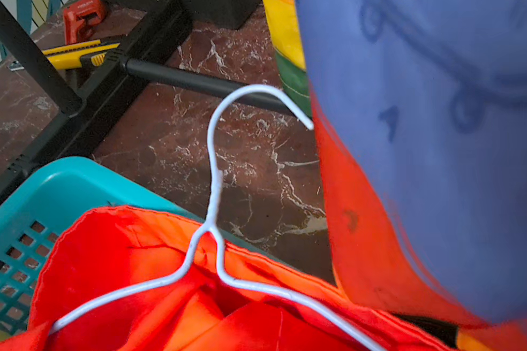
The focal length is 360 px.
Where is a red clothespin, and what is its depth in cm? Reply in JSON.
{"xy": [87, 11], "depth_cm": 52.1}
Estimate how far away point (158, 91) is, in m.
0.44
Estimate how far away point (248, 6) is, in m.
0.47
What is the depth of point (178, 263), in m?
0.22
